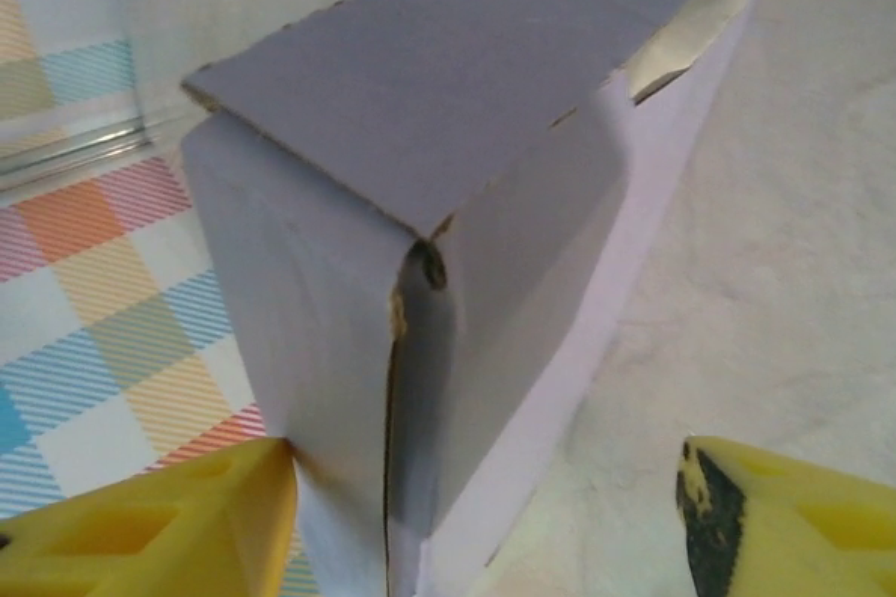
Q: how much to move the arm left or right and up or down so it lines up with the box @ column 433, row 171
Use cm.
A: 0.6 cm to the left and 5.3 cm up
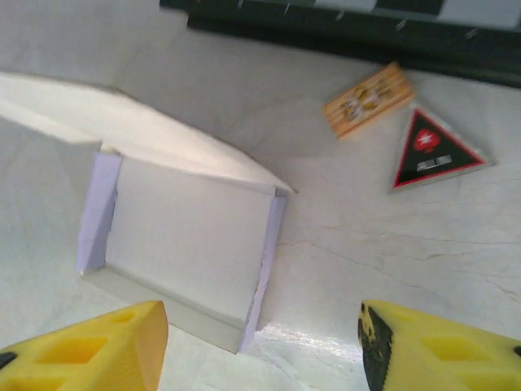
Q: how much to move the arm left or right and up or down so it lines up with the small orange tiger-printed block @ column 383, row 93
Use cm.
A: 8.8 cm to the right and 3.8 cm up
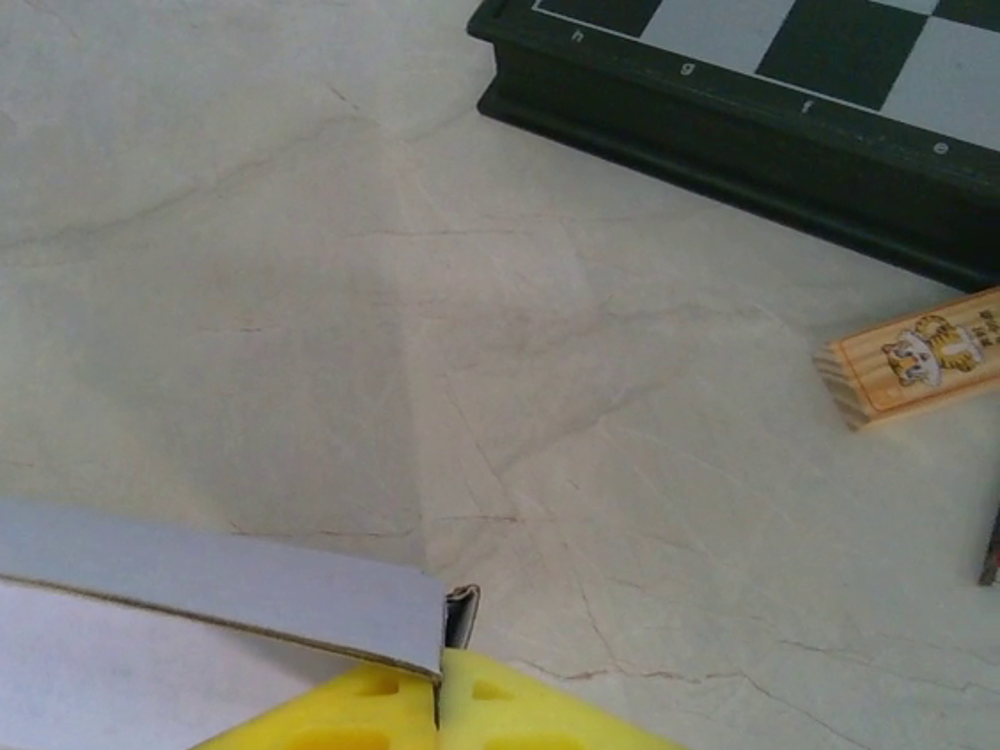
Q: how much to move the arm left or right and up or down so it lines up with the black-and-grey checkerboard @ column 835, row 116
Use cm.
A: 12.5 cm to the right and 6.5 cm up
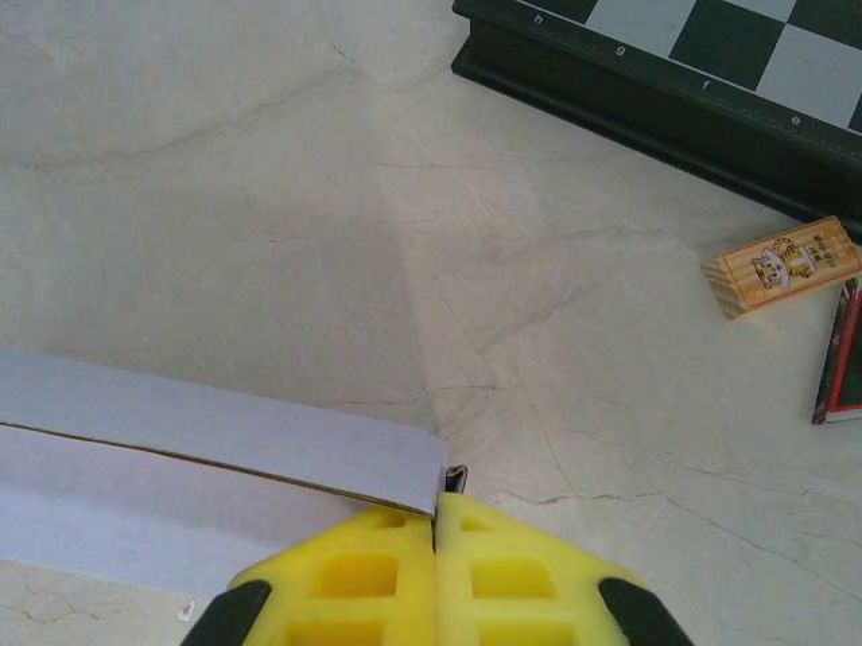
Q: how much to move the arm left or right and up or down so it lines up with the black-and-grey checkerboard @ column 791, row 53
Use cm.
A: 15.8 cm to the right and 7.8 cm up
